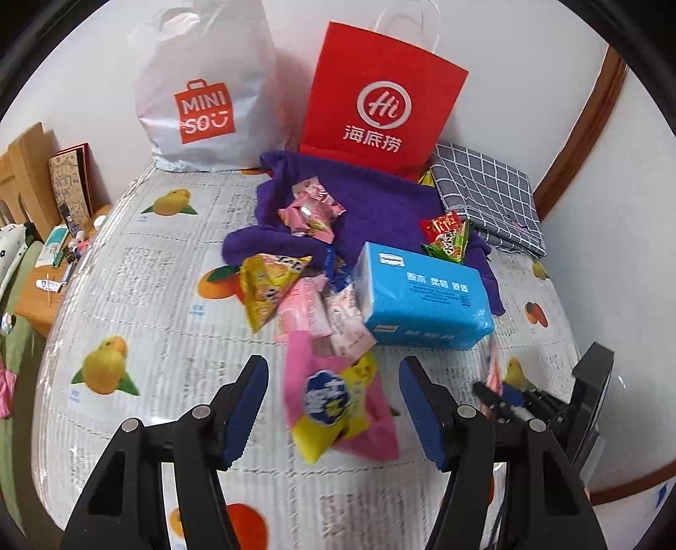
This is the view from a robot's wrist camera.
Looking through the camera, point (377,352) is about 26.2 centimetres away.
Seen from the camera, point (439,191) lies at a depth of 41.5 centimetres.
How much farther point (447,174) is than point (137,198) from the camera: 12.5 centimetres.
